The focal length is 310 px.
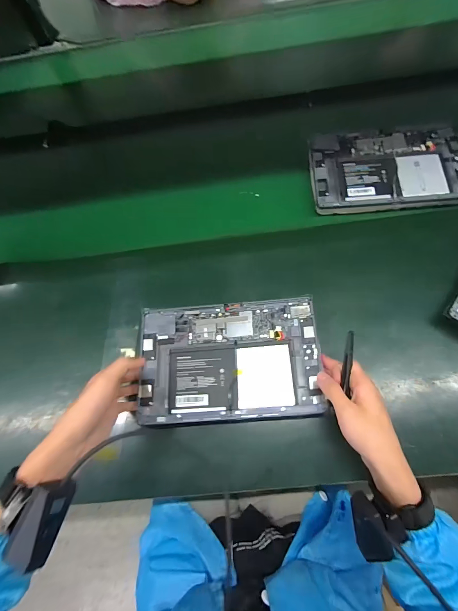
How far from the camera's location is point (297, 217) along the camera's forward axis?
0.54m

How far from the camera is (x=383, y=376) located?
41.4 cm

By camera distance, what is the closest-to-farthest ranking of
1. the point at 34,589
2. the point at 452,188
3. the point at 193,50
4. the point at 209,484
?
1. the point at 209,484
2. the point at 452,188
3. the point at 34,589
4. the point at 193,50

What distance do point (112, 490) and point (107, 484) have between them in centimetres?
1.1

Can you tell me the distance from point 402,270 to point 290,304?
18.4 cm

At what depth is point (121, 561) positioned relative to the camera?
3.314 ft

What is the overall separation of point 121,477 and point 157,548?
0.541 ft

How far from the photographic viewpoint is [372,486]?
0.33 meters

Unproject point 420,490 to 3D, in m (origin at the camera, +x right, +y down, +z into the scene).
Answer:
(0.202, 0.195, 0.296)

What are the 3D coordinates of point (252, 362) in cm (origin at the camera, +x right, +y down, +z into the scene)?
(3.5, 8.3, 43.0)

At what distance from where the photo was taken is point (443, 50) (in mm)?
1268

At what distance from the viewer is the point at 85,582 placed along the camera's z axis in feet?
3.25

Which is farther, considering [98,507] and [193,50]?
[193,50]

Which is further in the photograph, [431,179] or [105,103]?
[105,103]

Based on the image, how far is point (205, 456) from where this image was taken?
41.6 cm

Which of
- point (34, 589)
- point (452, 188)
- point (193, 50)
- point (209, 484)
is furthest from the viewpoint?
point (193, 50)

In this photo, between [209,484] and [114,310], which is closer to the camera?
[209,484]

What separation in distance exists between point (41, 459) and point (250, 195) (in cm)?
50.2

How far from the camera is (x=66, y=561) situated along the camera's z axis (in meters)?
1.01

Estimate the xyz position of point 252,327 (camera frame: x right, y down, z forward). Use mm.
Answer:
(36, 35, 449)

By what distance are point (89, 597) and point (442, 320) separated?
4.350ft

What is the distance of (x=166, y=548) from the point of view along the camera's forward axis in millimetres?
471

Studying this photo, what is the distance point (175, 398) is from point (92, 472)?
14.8 cm
